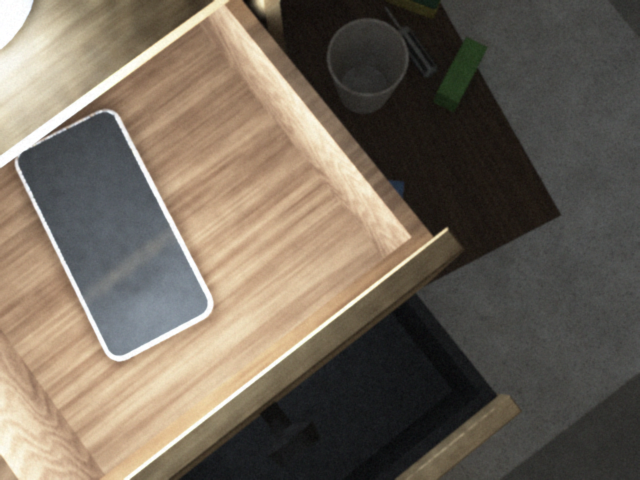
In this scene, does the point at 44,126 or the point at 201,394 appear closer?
the point at 44,126

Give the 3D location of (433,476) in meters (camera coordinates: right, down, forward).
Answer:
(0.067, 0.139, 0.509)

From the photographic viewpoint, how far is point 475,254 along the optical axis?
101.2 cm

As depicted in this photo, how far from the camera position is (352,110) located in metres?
1.034

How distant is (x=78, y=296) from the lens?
0.506 m

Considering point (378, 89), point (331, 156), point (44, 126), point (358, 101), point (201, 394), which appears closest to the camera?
point (44, 126)

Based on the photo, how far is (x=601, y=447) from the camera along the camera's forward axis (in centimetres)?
183.4

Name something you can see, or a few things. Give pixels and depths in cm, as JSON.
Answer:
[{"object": "screwdriver", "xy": [415, 49], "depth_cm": 103.0}, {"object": "block", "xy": [460, 74], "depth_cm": 100.5}]

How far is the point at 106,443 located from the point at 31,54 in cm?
23.6

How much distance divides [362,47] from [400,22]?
0.086 meters

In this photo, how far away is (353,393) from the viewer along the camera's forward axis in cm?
66.1

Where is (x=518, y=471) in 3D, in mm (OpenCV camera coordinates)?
(421, 490, 1827)

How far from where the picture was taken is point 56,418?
488 mm

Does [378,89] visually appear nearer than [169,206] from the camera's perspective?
No

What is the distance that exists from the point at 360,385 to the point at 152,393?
20.5cm

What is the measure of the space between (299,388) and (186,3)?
36.2 centimetres

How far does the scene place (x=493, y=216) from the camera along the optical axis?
3.343 feet

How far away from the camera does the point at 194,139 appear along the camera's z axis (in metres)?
0.527
